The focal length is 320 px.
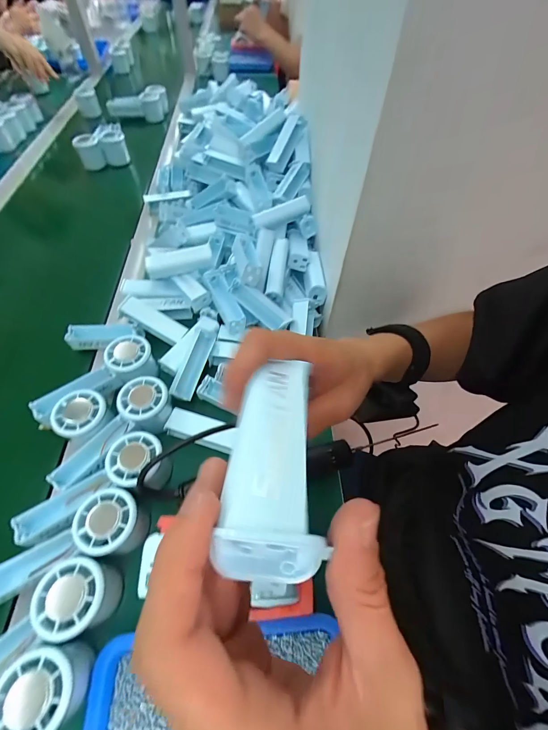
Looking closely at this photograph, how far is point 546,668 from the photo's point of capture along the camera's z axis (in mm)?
220

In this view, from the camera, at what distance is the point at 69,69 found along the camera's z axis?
1229 millimetres

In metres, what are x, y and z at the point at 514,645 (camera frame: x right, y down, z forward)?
(0.186, 0.217, 0.246)

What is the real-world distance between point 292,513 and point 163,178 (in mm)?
892

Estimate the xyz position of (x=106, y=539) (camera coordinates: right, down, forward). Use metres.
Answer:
(-0.156, 0.164, 0.297)

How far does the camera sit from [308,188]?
0.60 metres

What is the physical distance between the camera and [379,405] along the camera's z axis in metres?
0.29

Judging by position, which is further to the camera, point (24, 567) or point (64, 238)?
point (64, 238)

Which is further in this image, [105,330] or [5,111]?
[5,111]

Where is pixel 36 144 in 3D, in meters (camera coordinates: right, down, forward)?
(-0.734, -0.684, 0.985)

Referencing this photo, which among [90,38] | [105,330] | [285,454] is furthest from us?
[90,38]

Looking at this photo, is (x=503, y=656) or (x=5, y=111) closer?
(x=503, y=656)

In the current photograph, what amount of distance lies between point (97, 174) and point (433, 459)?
1038mm

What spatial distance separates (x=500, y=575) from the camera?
0.26 m

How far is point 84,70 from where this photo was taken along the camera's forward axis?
4.263 ft

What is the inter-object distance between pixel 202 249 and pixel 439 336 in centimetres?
36.6

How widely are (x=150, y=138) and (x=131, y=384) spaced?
113.6 cm

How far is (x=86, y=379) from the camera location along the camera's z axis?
403 millimetres

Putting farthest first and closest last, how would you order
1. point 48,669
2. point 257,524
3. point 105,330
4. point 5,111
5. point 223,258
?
point 5,111 > point 223,258 > point 105,330 > point 48,669 > point 257,524

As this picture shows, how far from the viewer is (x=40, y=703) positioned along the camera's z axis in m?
0.24

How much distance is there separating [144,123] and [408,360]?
124.0 cm

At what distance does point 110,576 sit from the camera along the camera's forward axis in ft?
1.05

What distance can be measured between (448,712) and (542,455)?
16.6cm
